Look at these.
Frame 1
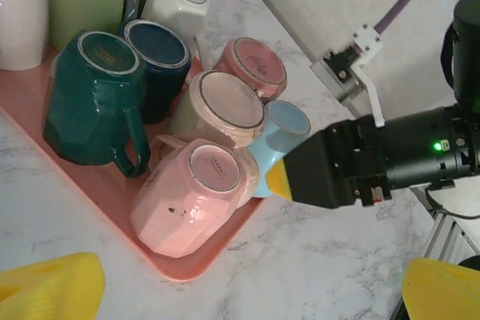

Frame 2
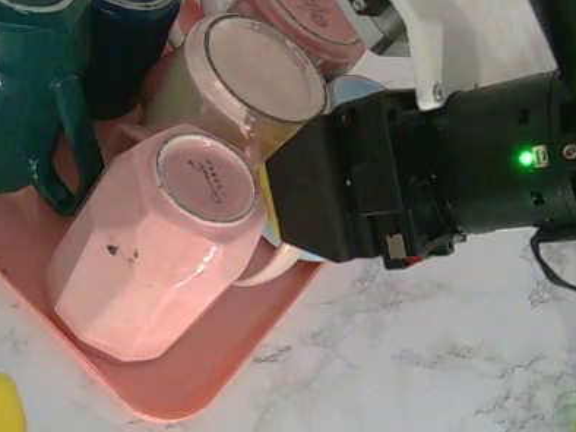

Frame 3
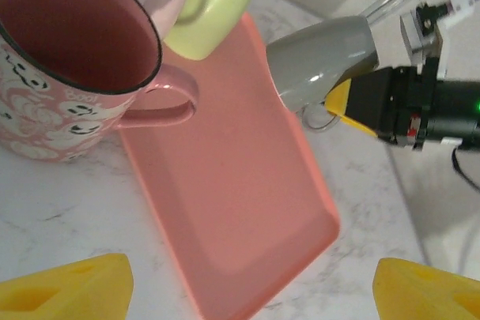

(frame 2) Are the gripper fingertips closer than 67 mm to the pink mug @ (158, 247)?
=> no
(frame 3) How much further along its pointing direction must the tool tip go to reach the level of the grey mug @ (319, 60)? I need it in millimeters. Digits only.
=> 247
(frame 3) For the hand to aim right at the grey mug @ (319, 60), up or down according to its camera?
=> up
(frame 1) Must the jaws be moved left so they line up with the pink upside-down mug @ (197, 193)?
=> yes
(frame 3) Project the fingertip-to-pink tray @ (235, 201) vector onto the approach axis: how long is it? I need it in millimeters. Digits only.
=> 223
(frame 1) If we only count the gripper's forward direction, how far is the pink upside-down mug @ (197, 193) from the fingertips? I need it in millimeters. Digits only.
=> 128
